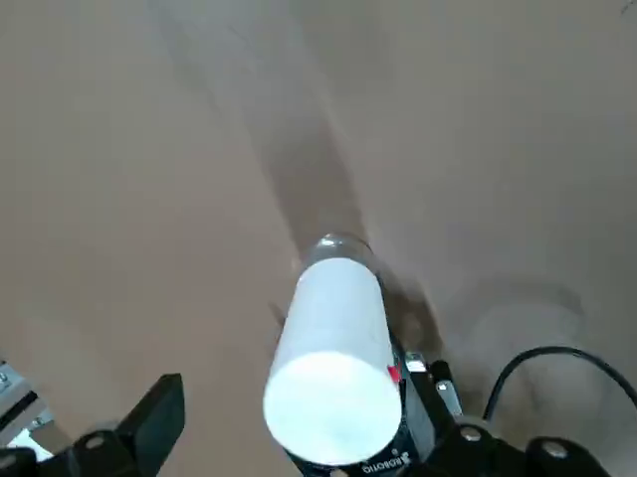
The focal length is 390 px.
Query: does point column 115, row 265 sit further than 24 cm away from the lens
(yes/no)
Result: Yes
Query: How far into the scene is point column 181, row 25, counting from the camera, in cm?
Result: 27.9 cm
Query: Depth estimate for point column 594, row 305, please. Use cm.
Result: 31.8 cm
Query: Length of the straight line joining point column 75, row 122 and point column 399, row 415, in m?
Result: 0.319 m
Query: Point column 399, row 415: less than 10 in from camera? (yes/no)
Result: Yes
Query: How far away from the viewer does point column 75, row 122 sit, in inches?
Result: 12.0 in
